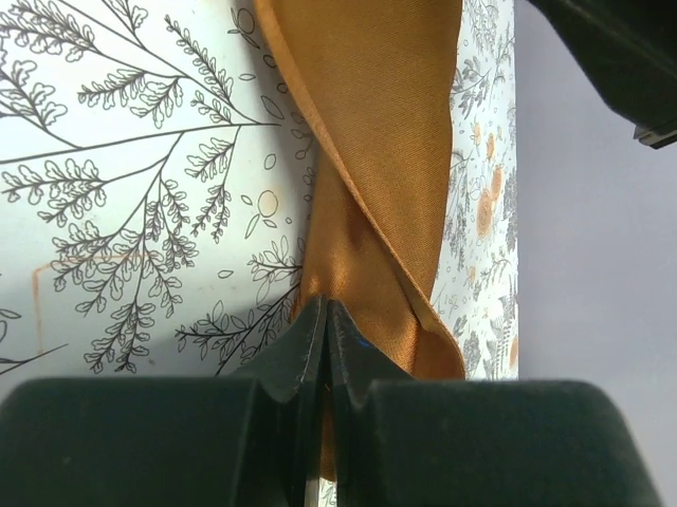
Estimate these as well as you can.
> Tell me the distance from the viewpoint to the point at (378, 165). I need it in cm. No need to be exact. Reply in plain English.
Looking through the camera, the point at (378, 165) is about 14cm away.
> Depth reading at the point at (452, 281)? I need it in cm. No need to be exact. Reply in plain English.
Measured from the camera, the point at (452, 281) is 29cm away.
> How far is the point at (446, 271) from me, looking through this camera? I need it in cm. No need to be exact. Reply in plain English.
The depth of the point at (446, 271) is 28cm.
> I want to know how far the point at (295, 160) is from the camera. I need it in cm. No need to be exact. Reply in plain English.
Looking through the camera, the point at (295, 160) is about 15cm away.
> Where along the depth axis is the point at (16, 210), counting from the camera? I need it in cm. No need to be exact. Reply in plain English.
The range from the camera to the point at (16, 210) is 8cm.
